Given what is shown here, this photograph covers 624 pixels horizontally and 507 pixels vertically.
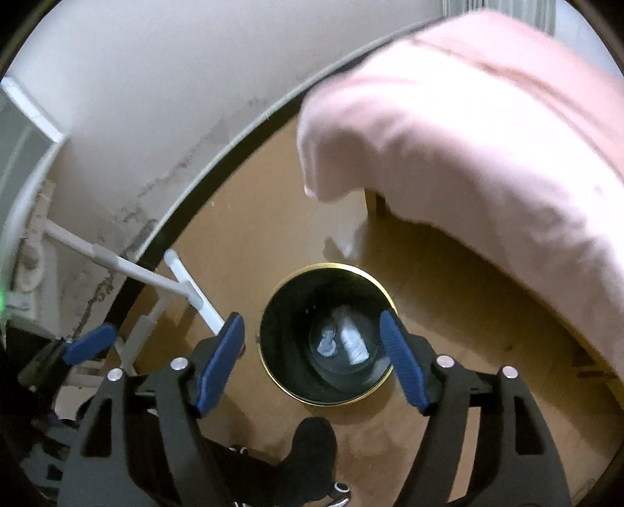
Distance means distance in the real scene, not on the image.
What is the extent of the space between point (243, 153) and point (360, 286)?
0.73 meters

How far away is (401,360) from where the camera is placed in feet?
0.30

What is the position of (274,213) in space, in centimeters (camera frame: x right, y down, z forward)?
(-12.7, -13.8, 76.7)

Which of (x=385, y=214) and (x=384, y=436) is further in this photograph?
(x=385, y=214)

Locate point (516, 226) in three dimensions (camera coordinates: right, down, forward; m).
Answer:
(0.256, -0.037, 0.219)

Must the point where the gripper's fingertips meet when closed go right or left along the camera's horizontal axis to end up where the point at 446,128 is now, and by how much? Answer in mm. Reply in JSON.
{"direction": "right", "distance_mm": 154}

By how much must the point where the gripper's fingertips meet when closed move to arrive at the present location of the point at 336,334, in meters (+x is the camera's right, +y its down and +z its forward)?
(0.054, 0.151, 0.421)

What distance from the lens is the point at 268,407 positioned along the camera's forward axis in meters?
0.56

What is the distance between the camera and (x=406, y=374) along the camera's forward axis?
0.270ft

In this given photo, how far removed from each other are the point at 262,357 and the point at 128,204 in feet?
2.27

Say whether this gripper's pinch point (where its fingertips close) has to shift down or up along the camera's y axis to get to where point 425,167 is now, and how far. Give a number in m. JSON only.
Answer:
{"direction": "up", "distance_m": 0.146}

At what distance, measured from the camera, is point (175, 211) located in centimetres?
78.3

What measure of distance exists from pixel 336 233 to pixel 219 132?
0.57 metres

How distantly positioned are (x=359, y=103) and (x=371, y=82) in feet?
0.18

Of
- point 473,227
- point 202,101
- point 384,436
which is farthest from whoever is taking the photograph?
point 202,101

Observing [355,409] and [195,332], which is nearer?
[355,409]

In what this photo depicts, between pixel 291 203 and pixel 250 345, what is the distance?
459 mm

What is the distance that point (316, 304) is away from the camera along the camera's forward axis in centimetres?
54.8

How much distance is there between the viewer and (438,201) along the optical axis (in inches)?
11.63

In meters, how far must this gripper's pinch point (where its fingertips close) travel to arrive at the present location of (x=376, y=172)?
0.27

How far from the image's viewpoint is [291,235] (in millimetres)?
722

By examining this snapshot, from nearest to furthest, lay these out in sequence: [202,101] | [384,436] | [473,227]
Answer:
[473,227], [384,436], [202,101]

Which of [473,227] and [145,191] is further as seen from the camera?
[145,191]

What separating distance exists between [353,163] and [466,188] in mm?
173

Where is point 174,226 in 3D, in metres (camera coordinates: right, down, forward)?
(-0.539, -0.115, 0.808)

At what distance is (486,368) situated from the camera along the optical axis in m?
0.45

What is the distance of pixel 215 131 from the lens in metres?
0.73
